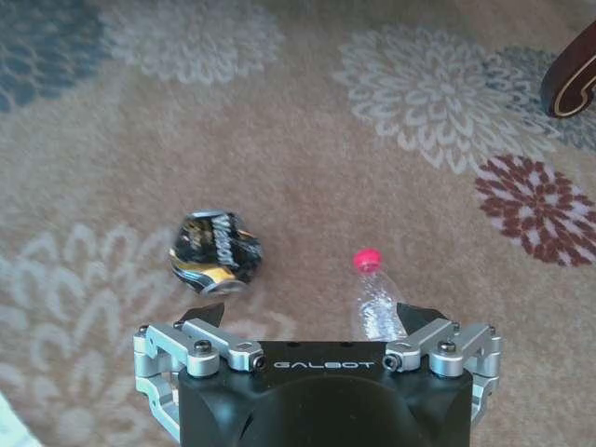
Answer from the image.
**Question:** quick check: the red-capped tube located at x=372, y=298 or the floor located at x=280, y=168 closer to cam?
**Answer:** red-capped tube

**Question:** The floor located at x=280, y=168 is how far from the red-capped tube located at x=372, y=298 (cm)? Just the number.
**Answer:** 22.8

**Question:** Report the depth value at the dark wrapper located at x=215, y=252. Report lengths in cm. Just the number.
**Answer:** 40.7

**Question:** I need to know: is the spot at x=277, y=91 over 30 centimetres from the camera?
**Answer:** Yes

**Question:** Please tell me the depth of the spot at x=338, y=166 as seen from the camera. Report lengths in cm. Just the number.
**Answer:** 55.1

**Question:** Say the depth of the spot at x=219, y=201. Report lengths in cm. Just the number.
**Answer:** 48.4

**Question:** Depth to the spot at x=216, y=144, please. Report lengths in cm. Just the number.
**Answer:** 53.7

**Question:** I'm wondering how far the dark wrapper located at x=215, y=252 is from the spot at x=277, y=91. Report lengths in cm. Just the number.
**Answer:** 34.4

